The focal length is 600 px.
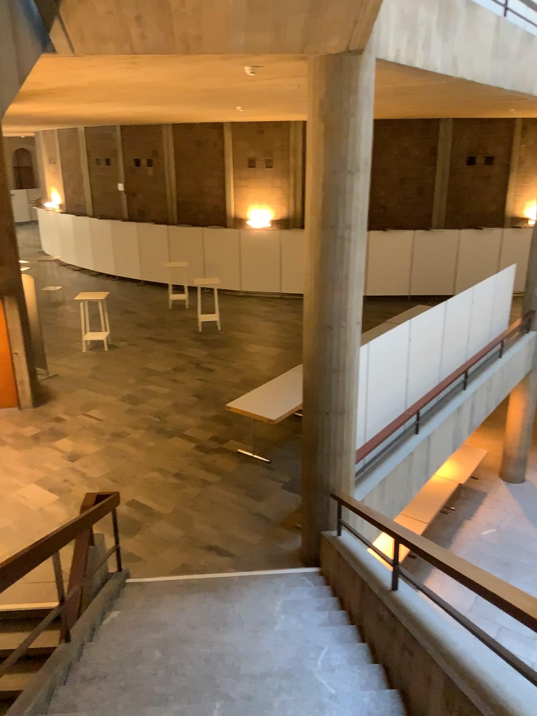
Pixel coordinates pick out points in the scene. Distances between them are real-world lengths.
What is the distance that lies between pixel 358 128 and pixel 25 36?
2.40 metres

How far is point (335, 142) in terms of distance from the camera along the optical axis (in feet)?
15.5

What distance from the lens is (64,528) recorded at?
3.44 meters

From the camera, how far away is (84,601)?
454 centimetres

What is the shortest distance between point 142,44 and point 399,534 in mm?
3743

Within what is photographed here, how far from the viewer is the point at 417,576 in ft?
11.5

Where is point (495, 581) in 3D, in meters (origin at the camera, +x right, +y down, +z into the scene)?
(0.83, 0.85, 2.17)

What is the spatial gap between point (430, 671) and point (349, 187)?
11.2 feet

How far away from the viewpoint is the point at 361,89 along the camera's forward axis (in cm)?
453

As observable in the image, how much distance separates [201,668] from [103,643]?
32.6 inches

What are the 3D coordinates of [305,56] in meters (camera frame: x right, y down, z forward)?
(0.28, -2.23, 4.51)

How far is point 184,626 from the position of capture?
4.28 metres

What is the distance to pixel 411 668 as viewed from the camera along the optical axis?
116 inches

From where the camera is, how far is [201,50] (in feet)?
14.4

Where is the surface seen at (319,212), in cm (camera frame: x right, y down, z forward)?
(43, -114, 492)

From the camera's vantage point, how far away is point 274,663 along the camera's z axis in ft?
12.0
